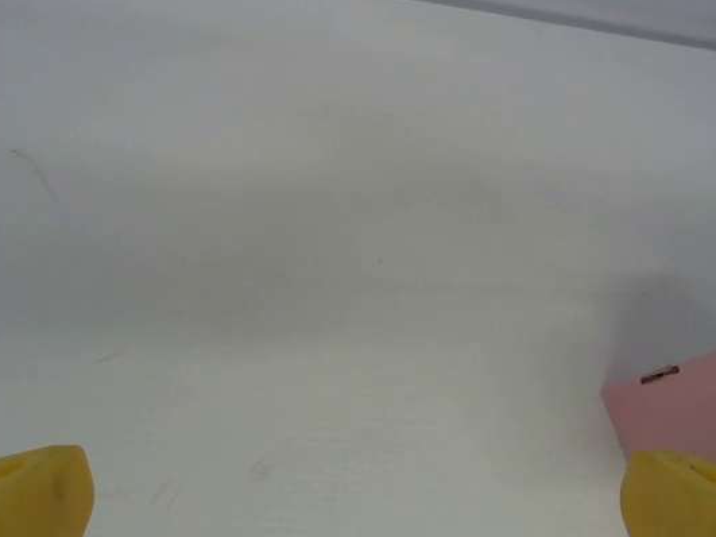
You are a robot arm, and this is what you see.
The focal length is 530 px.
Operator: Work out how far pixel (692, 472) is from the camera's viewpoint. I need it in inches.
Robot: Maybe 3.1 in.
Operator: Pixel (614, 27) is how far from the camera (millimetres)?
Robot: 526 mm or so.
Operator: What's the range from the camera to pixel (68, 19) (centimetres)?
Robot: 37.2 cm, roughly.
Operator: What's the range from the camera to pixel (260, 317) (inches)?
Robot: Around 12.1 in.
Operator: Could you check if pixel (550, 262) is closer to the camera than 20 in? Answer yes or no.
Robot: Yes
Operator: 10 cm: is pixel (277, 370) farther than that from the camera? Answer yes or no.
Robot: Yes
